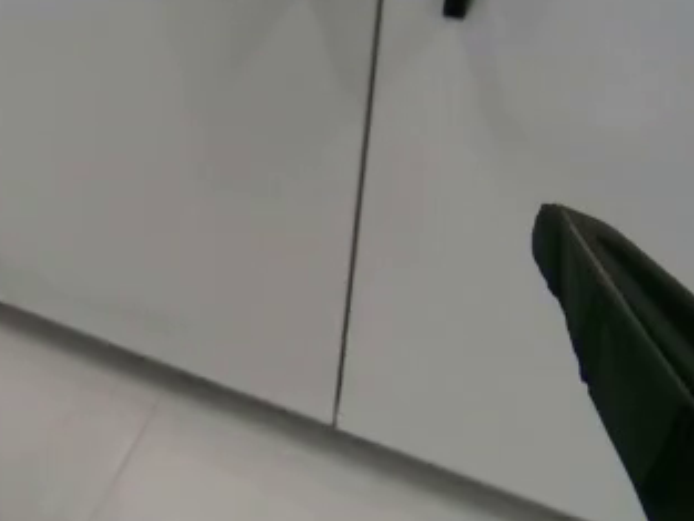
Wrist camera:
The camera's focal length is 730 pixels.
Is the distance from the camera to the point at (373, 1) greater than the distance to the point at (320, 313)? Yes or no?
No
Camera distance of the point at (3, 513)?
The point at (3, 513) sits about 73.7 cm away.
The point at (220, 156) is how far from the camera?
Roughly 51.4 cm from the viewpoint.
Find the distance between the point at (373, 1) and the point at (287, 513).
Approximately 55.6 cm.
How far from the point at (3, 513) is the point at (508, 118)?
I'd say 65.4 cm.
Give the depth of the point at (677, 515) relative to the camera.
That's 10.0 cm.
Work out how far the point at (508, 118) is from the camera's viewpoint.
43.6 cm or so.
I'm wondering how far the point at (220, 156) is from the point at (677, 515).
About 44.7 cm, straight-line.
